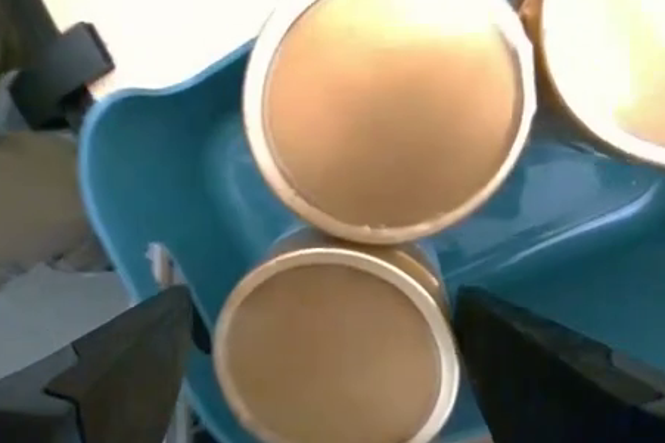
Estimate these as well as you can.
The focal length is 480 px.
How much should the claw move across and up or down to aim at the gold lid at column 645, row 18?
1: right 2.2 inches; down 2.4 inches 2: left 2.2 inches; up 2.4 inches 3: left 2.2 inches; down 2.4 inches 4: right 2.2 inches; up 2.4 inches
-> 4: right 2.2 inches; up 2.4 inches
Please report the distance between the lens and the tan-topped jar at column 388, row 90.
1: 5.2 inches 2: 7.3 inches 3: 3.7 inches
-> 3: 3.7 inches
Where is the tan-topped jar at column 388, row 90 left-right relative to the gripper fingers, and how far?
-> Right 0.4 inches.
